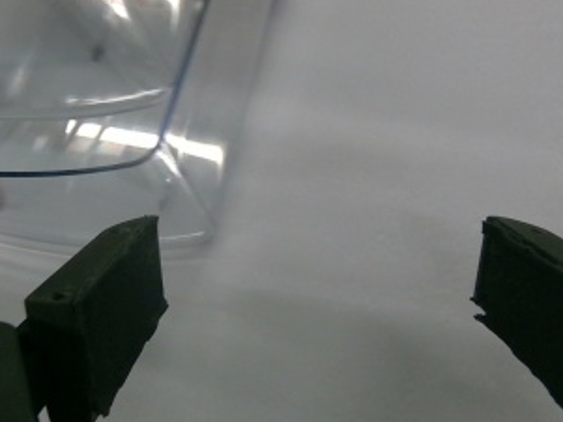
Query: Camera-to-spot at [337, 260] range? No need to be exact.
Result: About 0.14 meters
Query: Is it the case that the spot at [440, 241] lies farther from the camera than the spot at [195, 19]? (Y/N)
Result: N
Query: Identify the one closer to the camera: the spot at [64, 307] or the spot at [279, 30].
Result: The spot at [64, 307]
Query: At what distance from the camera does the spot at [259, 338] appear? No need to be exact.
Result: About 0.12 meters
